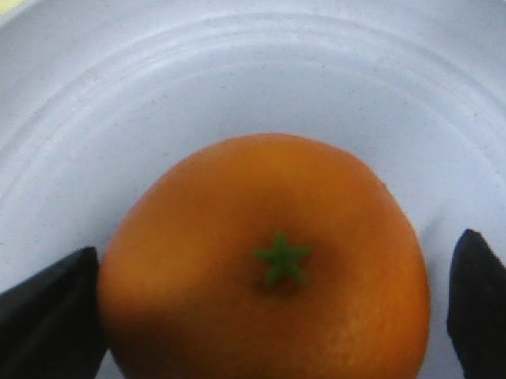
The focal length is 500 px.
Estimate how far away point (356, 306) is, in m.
0.093
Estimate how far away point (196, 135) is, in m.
0.163
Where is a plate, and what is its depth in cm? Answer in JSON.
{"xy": [404, 63], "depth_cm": 16.8}
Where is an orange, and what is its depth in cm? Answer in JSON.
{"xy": [264, 287], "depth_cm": 9.1}
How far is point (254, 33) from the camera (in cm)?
16.7
